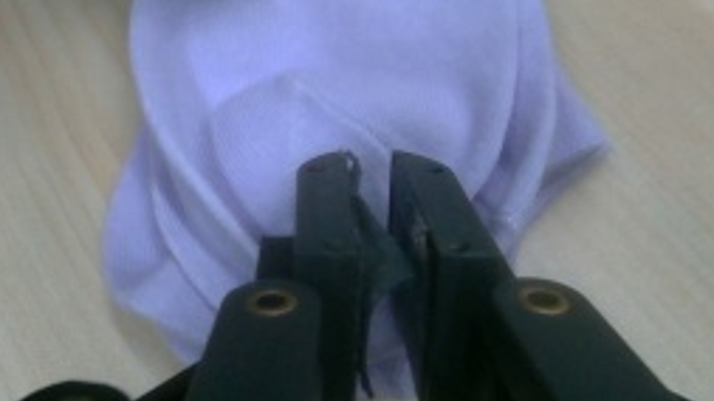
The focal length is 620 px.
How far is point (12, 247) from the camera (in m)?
0.13
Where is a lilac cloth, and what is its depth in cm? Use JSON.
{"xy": [357, 40], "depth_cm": 11.8}
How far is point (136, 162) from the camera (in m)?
0.13
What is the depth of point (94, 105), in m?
0.14
